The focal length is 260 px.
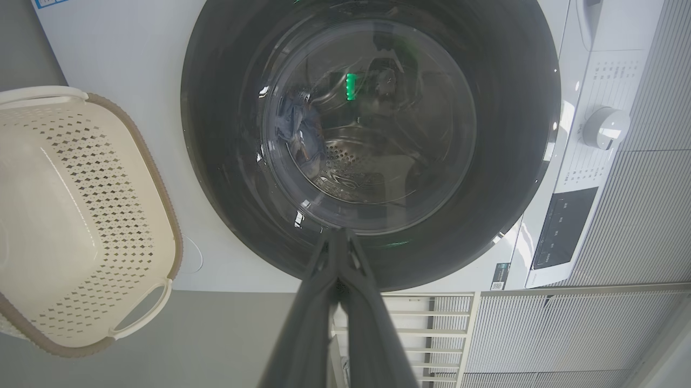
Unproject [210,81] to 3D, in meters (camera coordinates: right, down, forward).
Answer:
(-0.176, -0.160, 0.322)

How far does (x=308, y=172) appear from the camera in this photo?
0.42 metres

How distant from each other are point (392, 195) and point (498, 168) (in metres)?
0.15

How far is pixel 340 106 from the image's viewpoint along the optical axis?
373mm

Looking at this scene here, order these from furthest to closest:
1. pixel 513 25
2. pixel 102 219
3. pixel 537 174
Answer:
pixel 102 219 > pixel 537 174 > pixel 513 25

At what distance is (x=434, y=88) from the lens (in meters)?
0.34

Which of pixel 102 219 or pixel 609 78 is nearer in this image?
pixel 609 78

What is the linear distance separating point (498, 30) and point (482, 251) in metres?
0.29

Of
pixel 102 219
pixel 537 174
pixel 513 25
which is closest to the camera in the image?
pixel 513 25

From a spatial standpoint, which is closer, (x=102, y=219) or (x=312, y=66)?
(x=312, y=66)

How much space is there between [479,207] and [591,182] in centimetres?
19.8

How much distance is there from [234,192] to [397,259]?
0.902 feet

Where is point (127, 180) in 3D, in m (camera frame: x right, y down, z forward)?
(-0.354, -0.043, 0.401)

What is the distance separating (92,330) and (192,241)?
0.20 m

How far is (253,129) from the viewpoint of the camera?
369 millimetres

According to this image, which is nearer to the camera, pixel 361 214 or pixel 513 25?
pixel 513 25

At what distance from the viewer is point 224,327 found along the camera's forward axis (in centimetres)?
79.5

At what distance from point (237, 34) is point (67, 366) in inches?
21.86

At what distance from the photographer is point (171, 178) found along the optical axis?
1.416 feet

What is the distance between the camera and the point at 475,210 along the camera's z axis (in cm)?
38.1

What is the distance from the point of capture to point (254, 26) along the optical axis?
29.9 centimetres

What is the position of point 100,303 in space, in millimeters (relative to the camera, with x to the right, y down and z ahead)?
(-370, 142, 366)

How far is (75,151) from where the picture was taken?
37.2 centimetres
